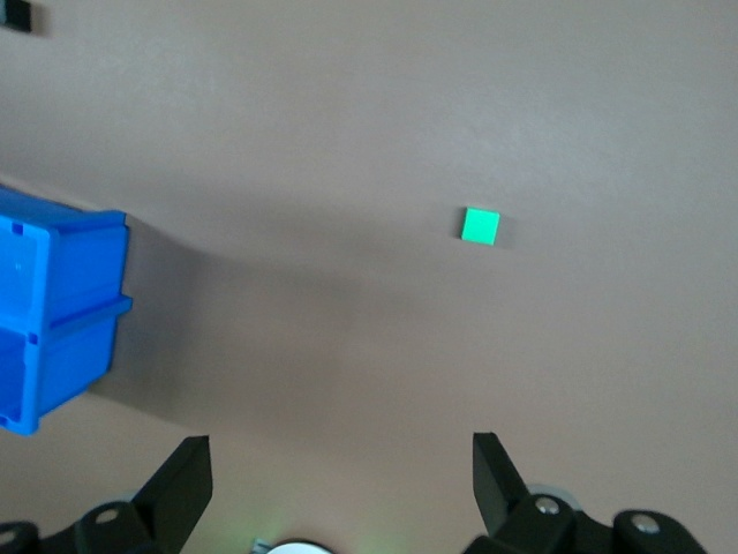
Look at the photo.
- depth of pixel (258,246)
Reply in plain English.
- I'd estimate 57.2 centimeters.
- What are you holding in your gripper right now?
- Nothing
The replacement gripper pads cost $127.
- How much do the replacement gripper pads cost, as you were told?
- $127
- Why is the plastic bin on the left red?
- It isn't red; it's blue.
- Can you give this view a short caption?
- Small block and plastic bin on a plain surface
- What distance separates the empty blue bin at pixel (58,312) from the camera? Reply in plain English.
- About 50.7 centimeters from the camera.
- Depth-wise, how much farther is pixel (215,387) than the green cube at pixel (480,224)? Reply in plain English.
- Pixel (215,387) sits 12.9 centimeters further back.
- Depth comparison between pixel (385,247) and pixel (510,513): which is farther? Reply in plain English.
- Pixel (385,247) is more distant.
